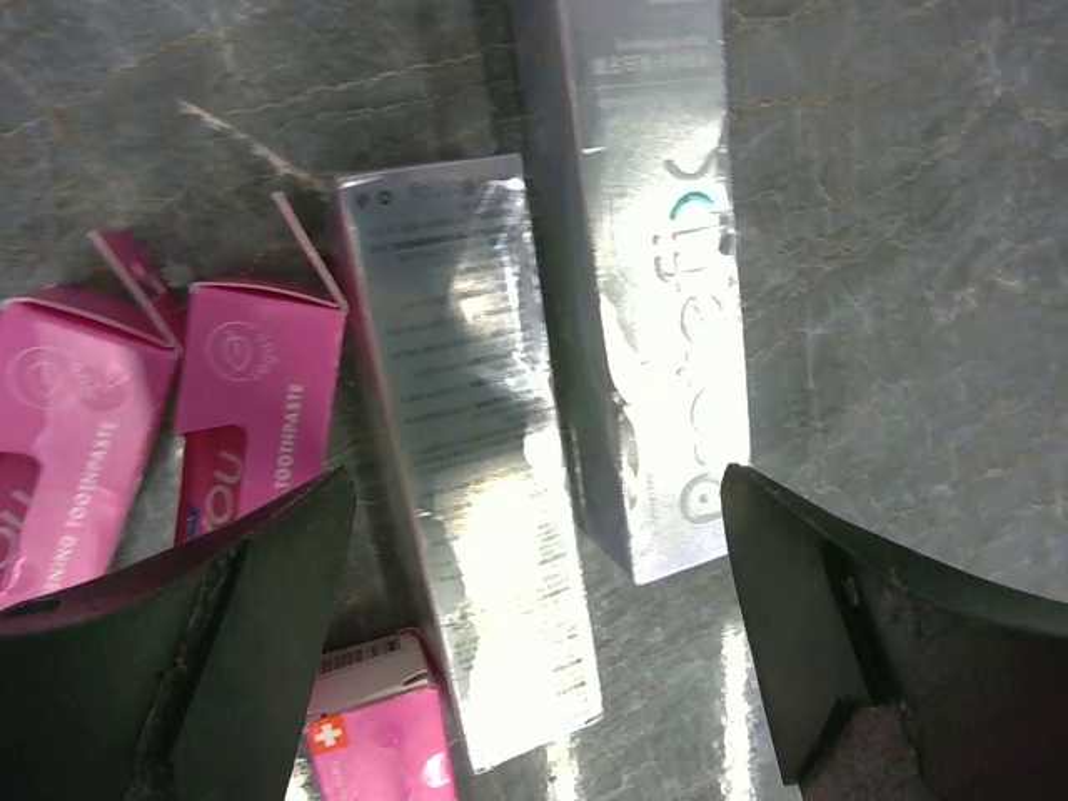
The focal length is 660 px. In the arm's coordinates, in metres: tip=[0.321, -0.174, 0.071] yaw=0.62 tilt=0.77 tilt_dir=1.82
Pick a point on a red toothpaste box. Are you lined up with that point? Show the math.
Red toothpaste box: pixel (261, 337)
Where the gripper would land if lowered straight down: (507, 459)
Offset right in the picture ≈ -0.057 m
Offset up in the picture ≈ 0.033 m
Picture right, in the arm's axes = (cos(yaw), sin(yaw)) = (cos(0.62), sin(0.62)) = (0.814, 0.581)
Picture up, in the arm's axes = (-sin(yaw), cos(yaw)) = (-0.581, 0.814)
Move = offset right * picture right + offset up * picture up = -0.057 * (0.814, 0.581) + 0.033 * (-0.581, 0.814) = (-0.066, -0.006) m
New position = tip + move = (0.321, -0.174) + (-0.066, -0.006) = (0.255, -0.180) m
Length of the move = sqrt((-0.066)^2 + (-0.006)^2) = 0.066 m
Lined up (within 0.02 m)? 0.066 >= 0.02, so no
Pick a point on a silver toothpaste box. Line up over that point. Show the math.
Silver toothpaste box: pixel (439, 267)
Where the gripper would land if lowered straight down: (507, 459)
Offset right in the picture ≈ -0.017 m
Offset up in the picture ≈ 0.049 m
Picture right, in the arm's axes = (cos(yaw), sin(yaw)) = (cos(0.62), sin(0.62)) = (0.814, 0.581)
Picture up, in the arm's axes = (-sin(yaw), cos(yaw)) = (-0.581, 0.814)
Move = offset right * picture right + offset up * picture up = -0.017 * (0.814, 0.581) + 0.049 * (-0.581, 0.814) = (-0.042, 0.030) m
New position = tip + move = (0.321, -0.174) + (-0.042, 0.030) = (0.279, -0.144) m
Length of the move = sqrt((-0.042)^2 + 0.030^2) = 0.052 m
Lined up before the move (within 0.02 m)? 0.052 >= 0.02, so no
